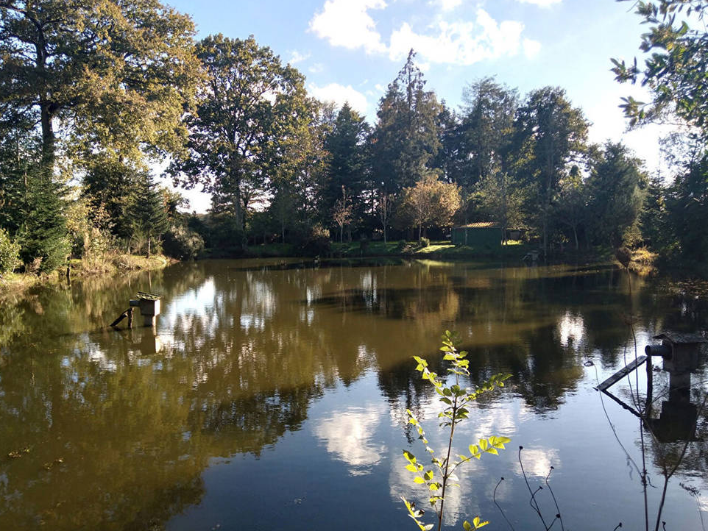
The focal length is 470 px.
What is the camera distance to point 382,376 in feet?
27.3

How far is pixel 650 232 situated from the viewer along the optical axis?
2668 centimetres

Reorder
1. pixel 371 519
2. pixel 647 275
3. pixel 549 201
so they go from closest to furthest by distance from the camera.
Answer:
pixel 371 519 → pixel 647 275 → pixel 549 201

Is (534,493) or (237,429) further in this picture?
(237,429)

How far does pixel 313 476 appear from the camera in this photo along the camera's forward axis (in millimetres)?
4920

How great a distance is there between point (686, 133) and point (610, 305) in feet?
41.9

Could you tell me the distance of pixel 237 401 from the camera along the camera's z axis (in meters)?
7.05

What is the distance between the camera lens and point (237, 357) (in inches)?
372

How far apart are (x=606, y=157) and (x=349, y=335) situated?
101ft

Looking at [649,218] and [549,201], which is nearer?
[649,218]

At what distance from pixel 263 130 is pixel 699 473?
44682 mm

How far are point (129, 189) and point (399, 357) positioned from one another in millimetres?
30530

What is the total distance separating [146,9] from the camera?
81.0 ft

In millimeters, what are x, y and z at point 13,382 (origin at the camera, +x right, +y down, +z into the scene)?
(-5788, 1982, 7873)

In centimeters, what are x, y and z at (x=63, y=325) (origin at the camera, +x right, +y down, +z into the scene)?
(-781, 161, 1248)

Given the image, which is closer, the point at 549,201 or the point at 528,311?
the point at 528,311

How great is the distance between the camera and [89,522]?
4108 millimetres

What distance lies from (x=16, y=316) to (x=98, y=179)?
2254 centimetres

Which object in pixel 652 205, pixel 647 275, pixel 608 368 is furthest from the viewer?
pixel 652 205

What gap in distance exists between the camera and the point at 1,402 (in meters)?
6.95

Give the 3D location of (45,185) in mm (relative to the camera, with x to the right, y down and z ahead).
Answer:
(-14466, -3750, 21786)

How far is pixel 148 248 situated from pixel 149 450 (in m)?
31.3

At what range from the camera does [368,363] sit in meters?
9.12
